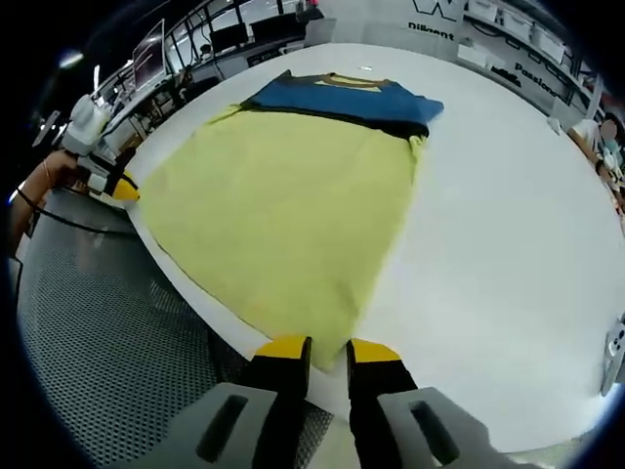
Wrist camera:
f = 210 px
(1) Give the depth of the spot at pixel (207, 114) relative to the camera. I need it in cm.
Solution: I'd say 31.7 cm.
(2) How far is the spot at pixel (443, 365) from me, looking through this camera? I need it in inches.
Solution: I'd estimate 4.0 in.
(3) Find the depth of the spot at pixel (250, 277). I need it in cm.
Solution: Maybe 14.5 cm.
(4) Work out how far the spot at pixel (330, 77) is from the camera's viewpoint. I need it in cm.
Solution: About 32.3 cm from the camera.
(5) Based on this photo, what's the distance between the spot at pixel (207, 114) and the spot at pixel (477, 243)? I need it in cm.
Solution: I get 49.6 cm.
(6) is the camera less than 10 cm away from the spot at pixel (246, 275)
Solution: No
